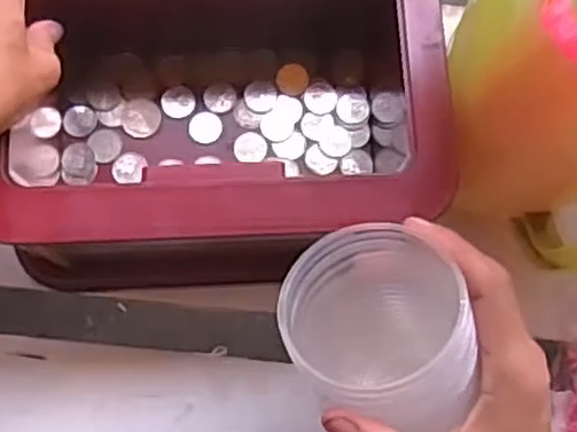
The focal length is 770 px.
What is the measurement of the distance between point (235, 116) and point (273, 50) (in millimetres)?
56

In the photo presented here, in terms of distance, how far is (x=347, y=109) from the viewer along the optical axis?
1.699 feet

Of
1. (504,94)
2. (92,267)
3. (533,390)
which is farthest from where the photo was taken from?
(92,267)

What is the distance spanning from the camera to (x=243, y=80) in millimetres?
520

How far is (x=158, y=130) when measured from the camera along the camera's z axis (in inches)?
20.19

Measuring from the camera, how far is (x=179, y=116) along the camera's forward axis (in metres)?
0.516

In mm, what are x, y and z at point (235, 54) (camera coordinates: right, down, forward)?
(-37, -113, 530)

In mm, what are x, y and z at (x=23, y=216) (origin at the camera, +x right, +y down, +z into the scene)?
(-135, 0, 389)

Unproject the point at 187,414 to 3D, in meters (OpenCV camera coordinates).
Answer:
(-0.066, 0.130, 0.509)

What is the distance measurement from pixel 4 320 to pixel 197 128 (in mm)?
875

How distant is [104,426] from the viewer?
50.2cm

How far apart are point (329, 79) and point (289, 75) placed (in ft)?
0.098

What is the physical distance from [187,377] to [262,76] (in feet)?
0.687

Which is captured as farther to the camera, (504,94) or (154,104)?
(154,104)

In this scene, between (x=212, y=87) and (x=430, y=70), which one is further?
(x=212, y=87)

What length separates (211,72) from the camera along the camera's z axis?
52.4 centimetres

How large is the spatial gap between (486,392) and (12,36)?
0.907 feet

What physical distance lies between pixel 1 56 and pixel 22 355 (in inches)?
8.95

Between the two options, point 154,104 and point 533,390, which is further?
point 154,104

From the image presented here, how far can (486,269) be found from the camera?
1.091 feet

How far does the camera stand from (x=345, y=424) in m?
0.318

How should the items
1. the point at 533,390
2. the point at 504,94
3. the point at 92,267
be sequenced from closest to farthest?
the point at 533,390
the point at 504,94
the point at 92,267

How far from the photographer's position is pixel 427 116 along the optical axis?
0.411 meters
